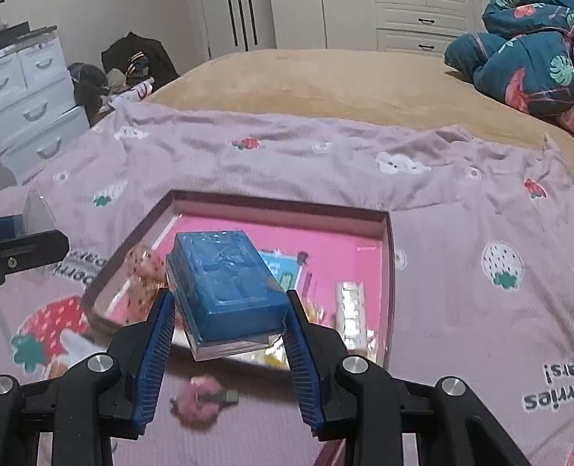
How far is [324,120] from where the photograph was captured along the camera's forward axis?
26.25 inches

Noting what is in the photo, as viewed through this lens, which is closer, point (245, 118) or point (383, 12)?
point (245, 118)

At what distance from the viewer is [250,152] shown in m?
0.591

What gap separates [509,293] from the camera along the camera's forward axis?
326 mm

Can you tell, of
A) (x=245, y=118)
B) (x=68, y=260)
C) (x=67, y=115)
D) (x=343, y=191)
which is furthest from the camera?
(x=67, y=115)

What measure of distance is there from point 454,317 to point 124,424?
33.6 centimetres

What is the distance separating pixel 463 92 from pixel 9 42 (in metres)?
1.800

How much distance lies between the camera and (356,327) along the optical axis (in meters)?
0.286

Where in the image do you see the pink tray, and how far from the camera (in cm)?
[387, 272], 35.6 cm

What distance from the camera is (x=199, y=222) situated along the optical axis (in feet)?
1.507

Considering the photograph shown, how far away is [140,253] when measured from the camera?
0.349 metres

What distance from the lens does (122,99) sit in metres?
1.537

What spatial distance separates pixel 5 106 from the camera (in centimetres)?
96.3

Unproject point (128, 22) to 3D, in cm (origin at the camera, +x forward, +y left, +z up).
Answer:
(201.4, 114.5, 161.6)

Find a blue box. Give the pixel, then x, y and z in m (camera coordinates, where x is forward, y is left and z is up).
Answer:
(224,294), at (0.105, 0.019, -0.020)

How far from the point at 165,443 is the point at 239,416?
0.066m

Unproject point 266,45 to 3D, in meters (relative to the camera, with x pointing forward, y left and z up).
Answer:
(2.934, 0.142, 1.807)

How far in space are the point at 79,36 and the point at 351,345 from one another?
2326 millimetres

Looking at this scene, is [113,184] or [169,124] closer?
[113,184]
